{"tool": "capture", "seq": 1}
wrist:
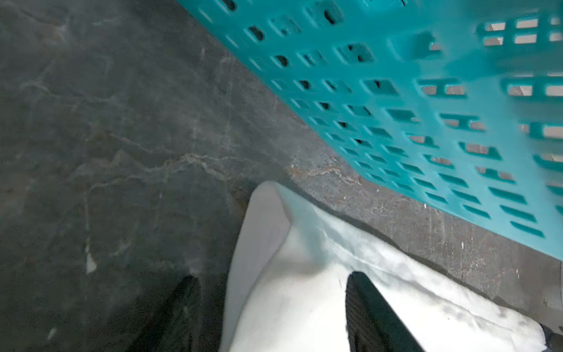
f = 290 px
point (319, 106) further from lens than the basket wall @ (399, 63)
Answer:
Yep
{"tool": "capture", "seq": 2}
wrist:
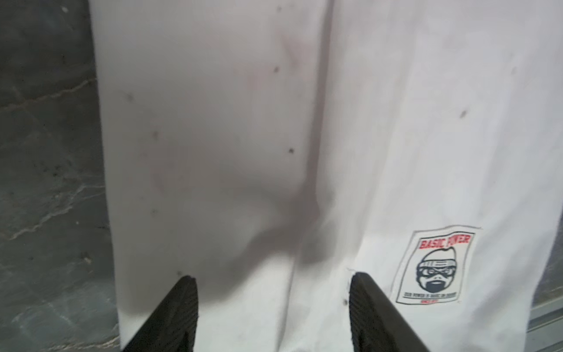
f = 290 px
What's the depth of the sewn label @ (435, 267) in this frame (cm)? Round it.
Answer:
Around 14 cm
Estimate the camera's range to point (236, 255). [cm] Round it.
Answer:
Around 12 cm
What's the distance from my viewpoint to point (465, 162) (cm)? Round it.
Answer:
Around 11 cm
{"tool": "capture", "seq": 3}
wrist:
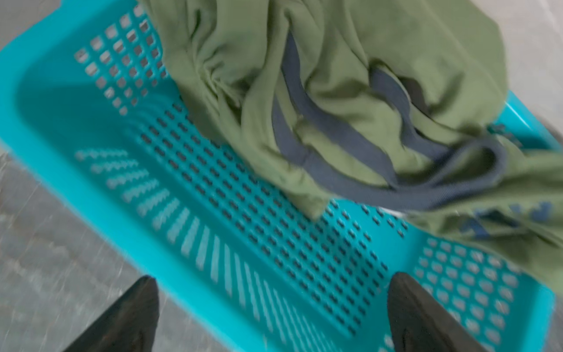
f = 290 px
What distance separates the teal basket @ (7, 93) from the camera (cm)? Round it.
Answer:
Around 13 cm
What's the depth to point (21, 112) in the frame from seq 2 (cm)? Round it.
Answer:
Around 8 cm
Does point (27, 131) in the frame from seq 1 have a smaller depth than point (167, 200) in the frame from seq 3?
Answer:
Yep
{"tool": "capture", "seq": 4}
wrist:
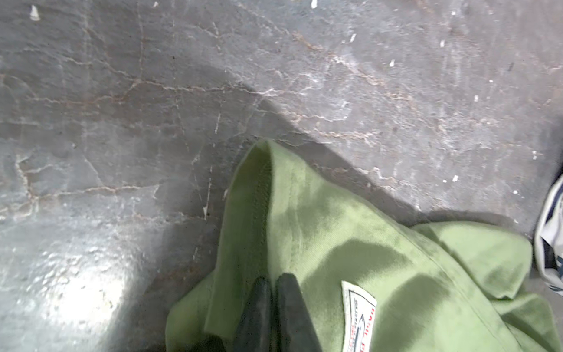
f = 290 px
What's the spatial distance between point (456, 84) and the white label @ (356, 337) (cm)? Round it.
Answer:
Around 19 cm
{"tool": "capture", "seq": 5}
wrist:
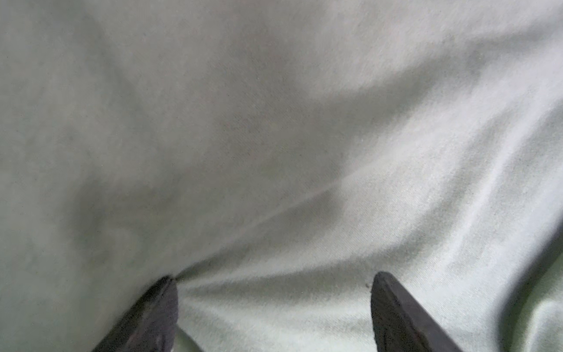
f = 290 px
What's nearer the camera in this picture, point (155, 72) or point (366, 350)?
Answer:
Point (155, 72)
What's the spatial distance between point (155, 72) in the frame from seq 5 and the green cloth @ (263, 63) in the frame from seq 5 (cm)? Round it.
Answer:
Around 3 cm
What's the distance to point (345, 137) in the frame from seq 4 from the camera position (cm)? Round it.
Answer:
Around 19 cm
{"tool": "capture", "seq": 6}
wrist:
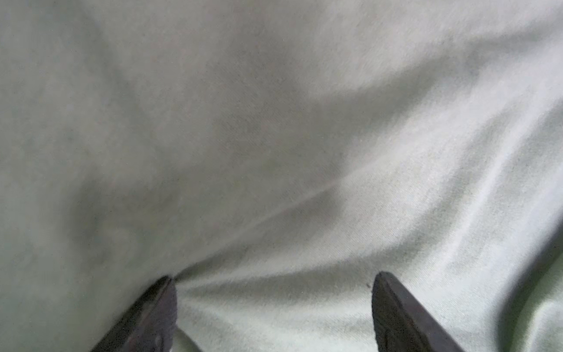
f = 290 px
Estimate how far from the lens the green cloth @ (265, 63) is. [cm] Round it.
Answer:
Around 10 cm
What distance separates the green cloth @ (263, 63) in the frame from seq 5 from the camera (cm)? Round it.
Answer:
Around 9 cm
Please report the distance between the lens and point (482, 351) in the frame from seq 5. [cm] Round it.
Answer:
Around 18 cm
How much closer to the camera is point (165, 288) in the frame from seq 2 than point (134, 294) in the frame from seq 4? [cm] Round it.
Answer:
2 cm
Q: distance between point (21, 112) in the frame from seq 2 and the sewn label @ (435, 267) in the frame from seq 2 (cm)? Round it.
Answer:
Around 17 cm
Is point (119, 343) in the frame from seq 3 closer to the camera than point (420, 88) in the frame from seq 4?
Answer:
Yep
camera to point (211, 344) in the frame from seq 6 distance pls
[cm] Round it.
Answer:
Around 12 cm
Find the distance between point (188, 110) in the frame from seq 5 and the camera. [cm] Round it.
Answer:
Around 9 cm
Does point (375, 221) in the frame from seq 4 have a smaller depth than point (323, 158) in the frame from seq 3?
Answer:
Yep
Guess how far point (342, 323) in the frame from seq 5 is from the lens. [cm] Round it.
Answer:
Around 14 cm
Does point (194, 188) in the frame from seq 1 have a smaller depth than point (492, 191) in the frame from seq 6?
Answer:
Yep
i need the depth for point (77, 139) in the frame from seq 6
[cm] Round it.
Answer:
Around 8 cm
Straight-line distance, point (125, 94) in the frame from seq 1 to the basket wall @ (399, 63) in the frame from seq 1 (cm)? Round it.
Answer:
Around 8 cm
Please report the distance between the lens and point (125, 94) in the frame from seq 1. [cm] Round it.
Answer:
Around 8 cm
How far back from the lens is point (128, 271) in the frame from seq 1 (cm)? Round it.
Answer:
Around 9 cm
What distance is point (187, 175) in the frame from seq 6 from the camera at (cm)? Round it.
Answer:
Around 10 cm
